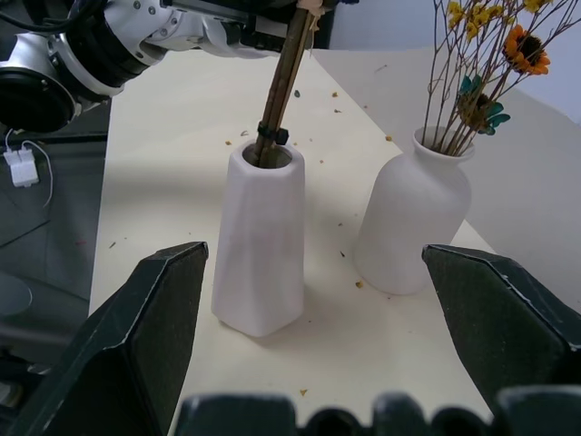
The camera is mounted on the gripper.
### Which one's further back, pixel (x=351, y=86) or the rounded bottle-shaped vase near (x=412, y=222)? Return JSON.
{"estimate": "pixel (x=351, y=86)"}

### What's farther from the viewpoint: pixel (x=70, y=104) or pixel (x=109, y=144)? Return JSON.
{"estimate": "pixel (x=109, y=144)"}

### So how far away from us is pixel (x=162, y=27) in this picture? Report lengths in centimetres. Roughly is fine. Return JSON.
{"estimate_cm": 27}

